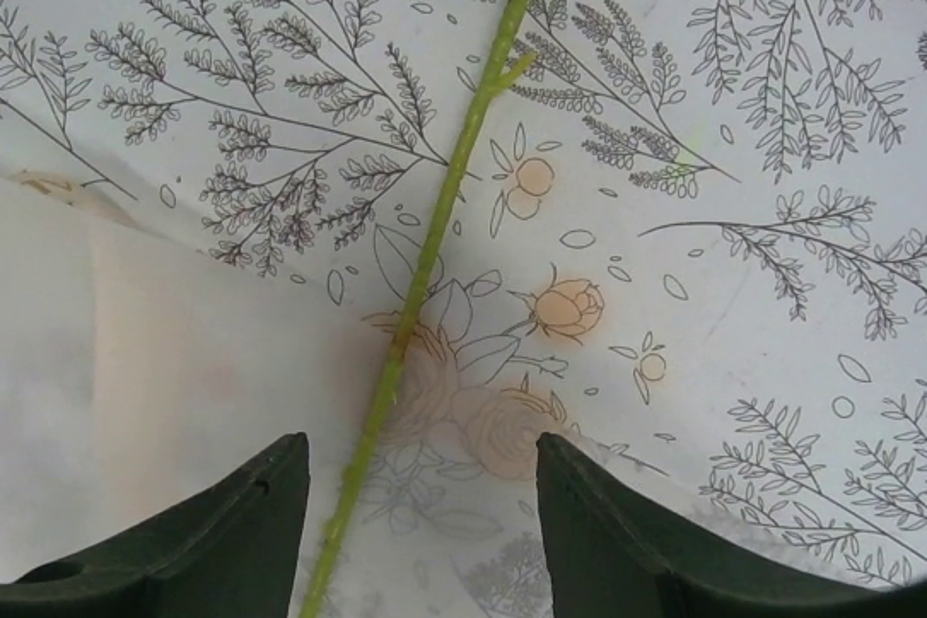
The pink rose stem at <497, 77> is positioned to the gripper's right.
Along the tool axis, the pink rose stem at <497, 77> sits beyond the tool tip by 4.0 in.
